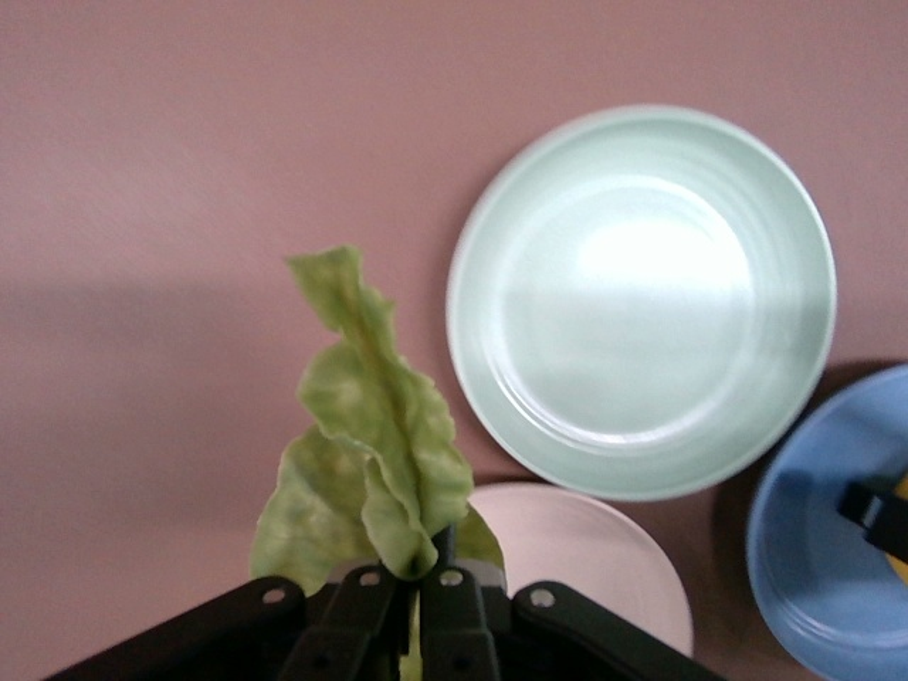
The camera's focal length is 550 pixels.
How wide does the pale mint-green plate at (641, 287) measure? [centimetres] 20.2 cm
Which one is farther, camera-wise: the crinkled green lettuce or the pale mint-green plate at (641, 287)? the pale mint-green plate
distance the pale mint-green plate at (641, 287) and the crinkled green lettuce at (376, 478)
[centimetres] 21.6 cm
